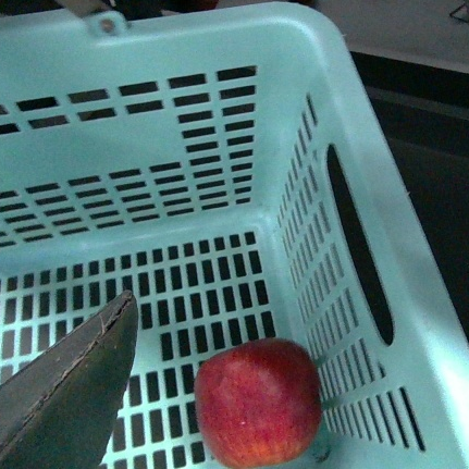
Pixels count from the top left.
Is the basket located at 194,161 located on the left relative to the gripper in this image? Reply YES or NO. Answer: YES
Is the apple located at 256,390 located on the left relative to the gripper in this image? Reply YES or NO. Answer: YES
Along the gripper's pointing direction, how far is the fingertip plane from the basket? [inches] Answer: 8.8 inches
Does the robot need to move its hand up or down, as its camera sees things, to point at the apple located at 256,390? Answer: down
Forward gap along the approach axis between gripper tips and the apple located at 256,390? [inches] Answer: 3.7 inches
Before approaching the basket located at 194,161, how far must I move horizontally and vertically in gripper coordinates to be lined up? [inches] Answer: 2.9 inches to the left, then 2.3 inches down
